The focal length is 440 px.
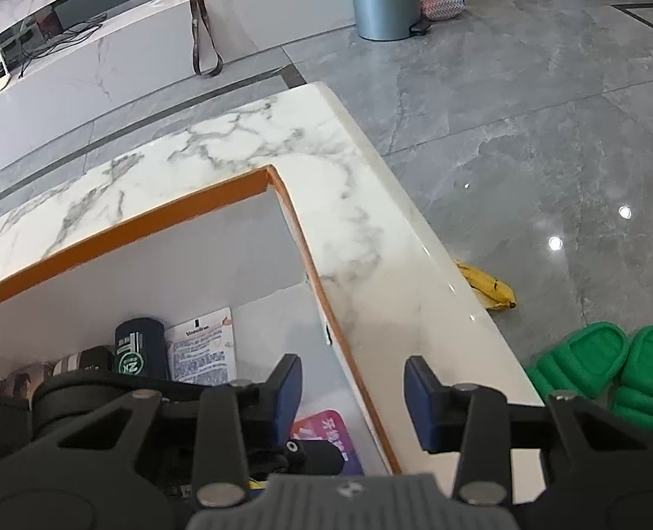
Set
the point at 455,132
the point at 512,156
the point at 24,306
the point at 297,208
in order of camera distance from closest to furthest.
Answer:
the point at 24,306 → the point at 297,208 → the point at 512,156 → the point at 455,132

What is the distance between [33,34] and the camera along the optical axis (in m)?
1.396

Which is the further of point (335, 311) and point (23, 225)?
point (23, 225)

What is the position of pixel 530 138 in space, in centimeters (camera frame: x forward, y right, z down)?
(103.2, 52.0, -32.7)

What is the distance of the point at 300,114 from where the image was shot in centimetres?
50.6

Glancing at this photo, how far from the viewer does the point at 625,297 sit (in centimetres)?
71.1

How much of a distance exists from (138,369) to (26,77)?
1640 mm

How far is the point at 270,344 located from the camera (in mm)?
318

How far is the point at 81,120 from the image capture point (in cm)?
152.9

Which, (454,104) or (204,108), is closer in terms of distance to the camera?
(454,104)

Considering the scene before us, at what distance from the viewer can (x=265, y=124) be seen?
1.660 feet

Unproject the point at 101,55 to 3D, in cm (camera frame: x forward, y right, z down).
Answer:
(138.5, -85.0, -77.1)

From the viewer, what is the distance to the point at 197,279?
31.0 centimetres

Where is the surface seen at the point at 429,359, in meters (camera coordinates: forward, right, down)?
(0.291, 0.069, 0.064)

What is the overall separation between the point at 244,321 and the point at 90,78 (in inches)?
61.91

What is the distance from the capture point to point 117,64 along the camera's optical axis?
4.704 ft

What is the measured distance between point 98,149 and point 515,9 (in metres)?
1.769

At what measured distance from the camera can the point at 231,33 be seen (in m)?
1.507

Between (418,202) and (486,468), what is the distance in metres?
0.930

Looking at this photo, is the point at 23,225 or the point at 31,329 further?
the point at 23,225

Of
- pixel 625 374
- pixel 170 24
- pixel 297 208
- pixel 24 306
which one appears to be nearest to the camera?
pixel 24 306

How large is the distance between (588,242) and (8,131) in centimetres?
199.3

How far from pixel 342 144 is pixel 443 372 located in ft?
0.879
